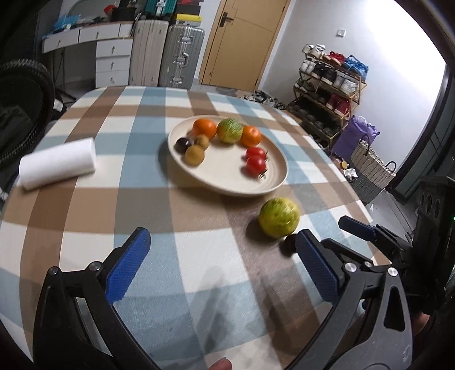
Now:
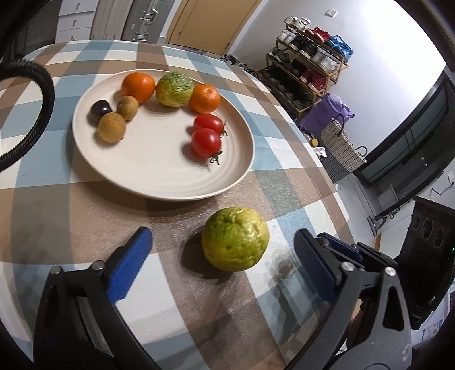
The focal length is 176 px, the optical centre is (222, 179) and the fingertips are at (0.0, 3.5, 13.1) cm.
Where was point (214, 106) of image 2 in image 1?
[258, 141]
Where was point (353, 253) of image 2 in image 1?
[367, 231]
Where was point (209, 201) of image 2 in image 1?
[261, 200]
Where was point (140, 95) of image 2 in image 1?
[209, 134]
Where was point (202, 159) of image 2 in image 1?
[254, 176]
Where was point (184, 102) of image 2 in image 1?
[238, 139]
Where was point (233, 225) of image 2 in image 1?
[277, 204]
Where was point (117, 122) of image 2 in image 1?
[200, 151]
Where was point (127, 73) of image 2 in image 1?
[194, 119]
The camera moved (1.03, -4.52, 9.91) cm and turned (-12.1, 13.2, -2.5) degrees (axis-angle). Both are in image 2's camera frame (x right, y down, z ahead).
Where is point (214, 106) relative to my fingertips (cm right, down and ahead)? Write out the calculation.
Same point in image 1: (258, 141)
Lens distortion: small
With the camera's turn undone = (258, 141) rotated by (12.1, -13.2, 2.5) degrees = (220, 102)
Shift in x = 220 - 214 = 6 px, too small to triangulate
Depth by eye ≈ 23.5 cm
Right of the camera ≈ -1.1 cm
Down from the camera ≈ -10.5 cm
Offset = (right, down, depth) - fingertips = (-1.1, -10.5, 23.5) - (0.0, 3.5, 13.1) = (-1.1, -14.0, 10.4) cm
Between the fingers? no
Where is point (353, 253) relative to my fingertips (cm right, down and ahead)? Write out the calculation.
Same point in image 1: (367, 231)
Lens distortion: too large to triangulate
Depth by eye ≈ 13.6 cm
Right of the camera ≈ 14.0 cm
Down from the camera ≈ 7.9 cm
Offset = (right, down, depth) - fingertips = (14.0, 7.9, 13.6) - (0.0, 3.5, 13.1) = (14.0, 4.4, 0.5) cm
Between the fingers? no
